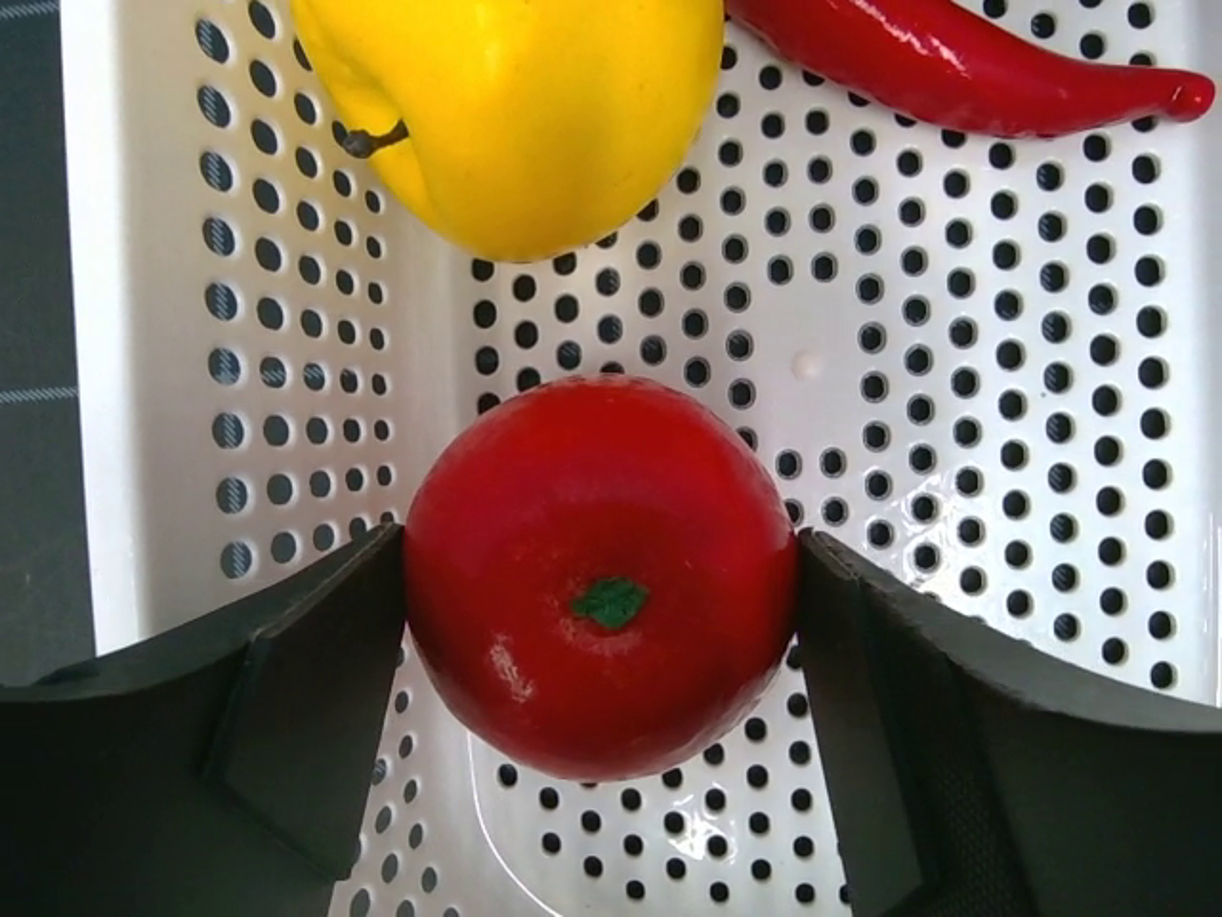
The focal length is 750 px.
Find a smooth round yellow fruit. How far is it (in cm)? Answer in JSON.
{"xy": [554, 113], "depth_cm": 12.5}
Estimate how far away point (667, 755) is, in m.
0.12
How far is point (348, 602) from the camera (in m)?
0.11
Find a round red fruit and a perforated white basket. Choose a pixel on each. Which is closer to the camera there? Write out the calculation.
Round red fruit: at (600, 543), depth ≈ 11.4 cm
Perforated white basket: at (948, 329), depth ≈ 17.8 cm
Compare the depths: 11.4 < 17.8
Closer: round red fruit
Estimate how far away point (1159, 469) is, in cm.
17.5
